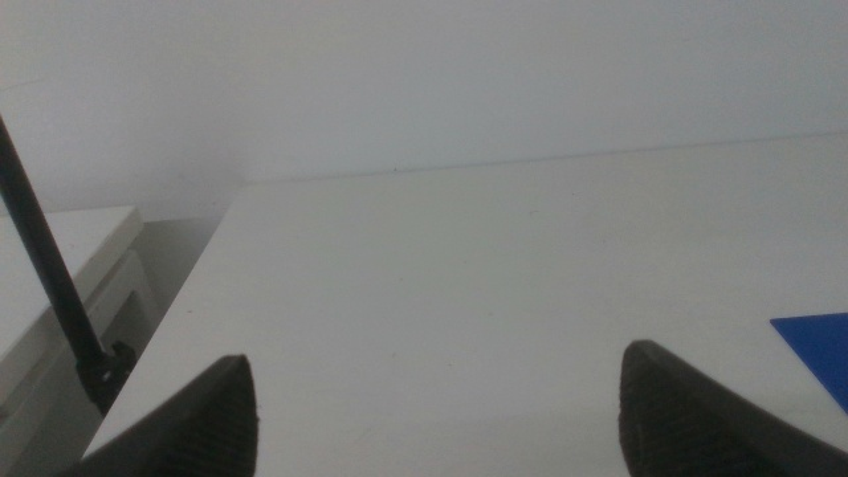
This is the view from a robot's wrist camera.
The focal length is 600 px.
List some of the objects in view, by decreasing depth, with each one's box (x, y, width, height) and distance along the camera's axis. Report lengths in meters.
1. white cabinet: [0, 207, 162, 269], 0.454 m
2. black metal pole: [0, 117, 135, 298], 0.438 m

